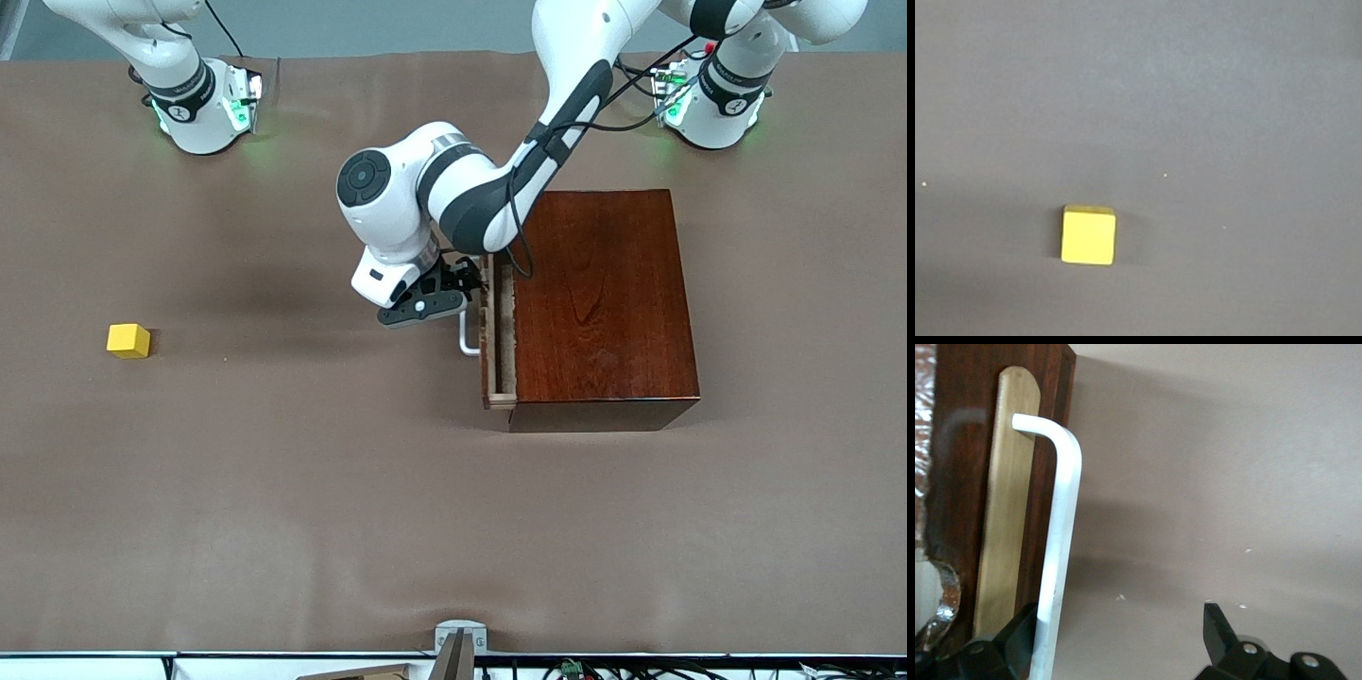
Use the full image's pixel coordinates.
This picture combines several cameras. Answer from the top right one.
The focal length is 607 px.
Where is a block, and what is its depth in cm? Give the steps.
Pixel: (1089, 235)
Edges: (1086, 263), (1090, 207)
Size in pixels = sqrt((1090 - 1086)^2 + (263 - 207)^2) = 56 px
Physical size: about 5.4 cm
Distance = focal length * physical size / size in pixels = 607 * 5.4 / 56 = 58.5 cm
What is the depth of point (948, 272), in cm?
64.1
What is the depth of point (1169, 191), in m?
0.620
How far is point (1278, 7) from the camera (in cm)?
58.7
